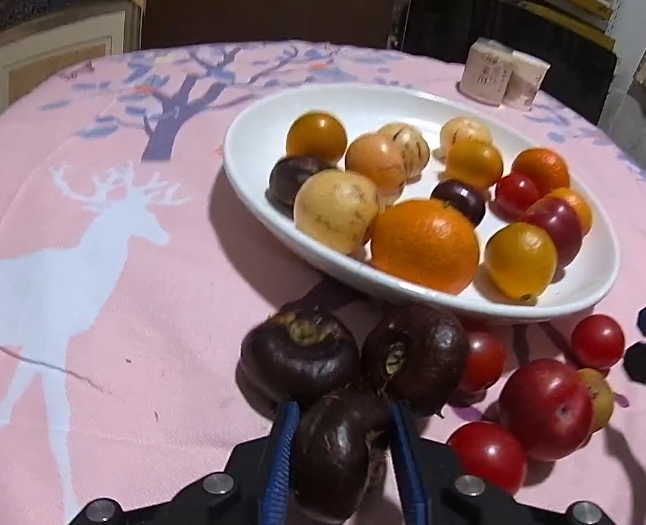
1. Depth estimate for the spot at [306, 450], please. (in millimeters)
94 millimeters
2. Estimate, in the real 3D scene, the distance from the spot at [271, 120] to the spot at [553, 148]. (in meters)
0.35 meters
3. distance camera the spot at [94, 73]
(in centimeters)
43 centimeters
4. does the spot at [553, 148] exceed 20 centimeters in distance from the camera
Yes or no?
Yes
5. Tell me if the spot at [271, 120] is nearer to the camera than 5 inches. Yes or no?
No
